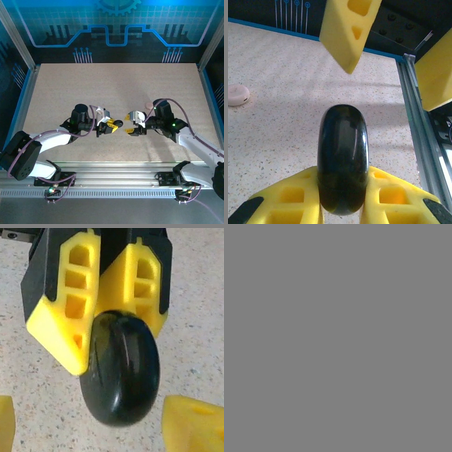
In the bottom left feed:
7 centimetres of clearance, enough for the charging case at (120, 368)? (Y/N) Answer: Y.
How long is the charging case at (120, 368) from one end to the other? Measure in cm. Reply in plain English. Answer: At its longest, the charging case at (120, 368) measures roughly 4.5 centimetres.
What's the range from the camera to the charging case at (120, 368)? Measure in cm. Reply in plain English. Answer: From the look of it, the charging case at (120, 368) is 11.8 centimetres from the camera.
